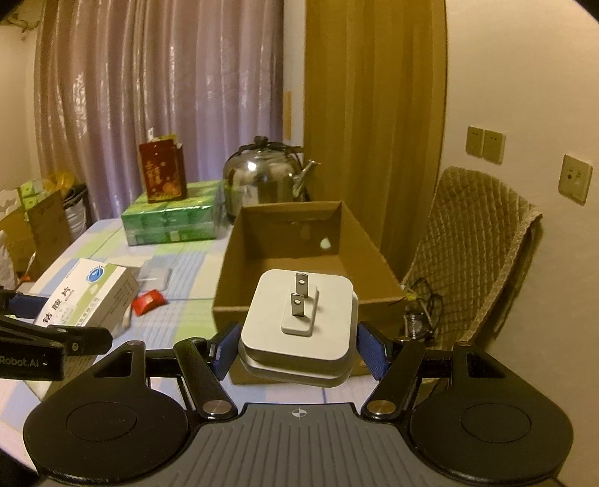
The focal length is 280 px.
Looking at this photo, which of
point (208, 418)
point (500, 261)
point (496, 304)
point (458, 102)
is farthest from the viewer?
point (458, 102)

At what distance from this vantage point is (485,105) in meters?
0.596

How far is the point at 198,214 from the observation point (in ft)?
2.178

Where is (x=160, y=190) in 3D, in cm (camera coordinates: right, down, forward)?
(-36.5, -18.6, 67.1)

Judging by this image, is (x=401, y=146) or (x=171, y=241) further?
(x=401, y=146)

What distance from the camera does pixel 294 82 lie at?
93.7 centimetres

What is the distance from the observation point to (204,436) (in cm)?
4.7

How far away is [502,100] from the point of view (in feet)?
1.703

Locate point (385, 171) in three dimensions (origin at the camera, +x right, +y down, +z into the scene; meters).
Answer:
(0.299, -0.301, 0.885)

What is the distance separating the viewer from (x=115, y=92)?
1.202m

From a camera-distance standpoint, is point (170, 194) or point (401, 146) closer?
point (170, 194)

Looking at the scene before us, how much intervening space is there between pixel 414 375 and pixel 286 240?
0.540 meters

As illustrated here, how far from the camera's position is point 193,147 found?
153.1 centimetres

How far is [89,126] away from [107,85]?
0.298 meters

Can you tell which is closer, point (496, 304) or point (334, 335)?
point (334, 335)

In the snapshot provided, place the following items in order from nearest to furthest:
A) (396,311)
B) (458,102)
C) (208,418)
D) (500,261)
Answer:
1. (208,418)
2. (396,311)
3. (500,261)
4. (458,102)

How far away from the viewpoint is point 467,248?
695 millimetres

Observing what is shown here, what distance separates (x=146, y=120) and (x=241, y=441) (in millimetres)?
1776

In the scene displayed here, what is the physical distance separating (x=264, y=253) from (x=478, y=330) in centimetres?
59.1

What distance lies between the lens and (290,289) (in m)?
0.133

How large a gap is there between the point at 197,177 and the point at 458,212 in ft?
4.813

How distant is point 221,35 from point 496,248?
66.13 inches

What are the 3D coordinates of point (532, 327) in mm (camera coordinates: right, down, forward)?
(598, 173, 513)
